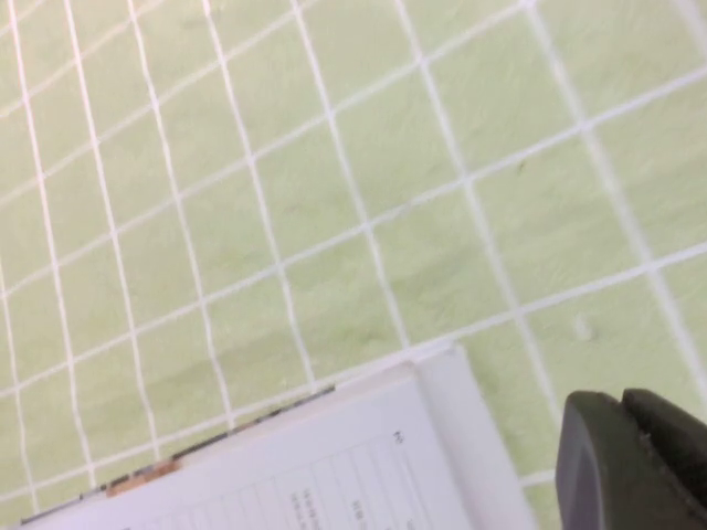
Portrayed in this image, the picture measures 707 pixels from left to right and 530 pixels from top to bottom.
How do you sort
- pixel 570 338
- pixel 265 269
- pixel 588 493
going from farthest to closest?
pixel 265 269 > pixel 570 338 > pixel 588 493

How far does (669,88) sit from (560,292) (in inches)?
2.93

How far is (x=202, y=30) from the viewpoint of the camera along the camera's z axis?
0.34 m

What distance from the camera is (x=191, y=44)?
337 millimetres

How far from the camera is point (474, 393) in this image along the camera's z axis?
0.23 m

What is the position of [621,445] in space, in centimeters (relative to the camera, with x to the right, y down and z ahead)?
(3.4, 2.1, 8.3)

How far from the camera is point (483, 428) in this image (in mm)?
221

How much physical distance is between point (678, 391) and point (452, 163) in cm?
11.1

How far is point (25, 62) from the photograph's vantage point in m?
0.41

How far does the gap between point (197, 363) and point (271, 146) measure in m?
0.10

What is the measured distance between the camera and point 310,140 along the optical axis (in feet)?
0.95

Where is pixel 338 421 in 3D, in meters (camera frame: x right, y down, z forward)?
(-0.004, 0.055, 0.251)

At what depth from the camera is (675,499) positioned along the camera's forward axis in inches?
2.57

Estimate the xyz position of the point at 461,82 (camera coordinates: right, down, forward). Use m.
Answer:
(0.043, -0.074, 0.257)

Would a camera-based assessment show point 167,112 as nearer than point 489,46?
No

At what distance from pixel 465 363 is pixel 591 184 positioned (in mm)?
74

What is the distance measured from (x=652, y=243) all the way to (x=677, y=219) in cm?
1.0

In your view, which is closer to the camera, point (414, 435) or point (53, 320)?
point (414, 435)

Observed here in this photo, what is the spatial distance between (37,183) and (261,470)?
227mm

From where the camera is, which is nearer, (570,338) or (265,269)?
(570,338)

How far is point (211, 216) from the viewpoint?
313 millimetres

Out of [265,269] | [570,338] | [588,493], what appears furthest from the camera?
[265,269]

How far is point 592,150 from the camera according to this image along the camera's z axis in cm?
22.8
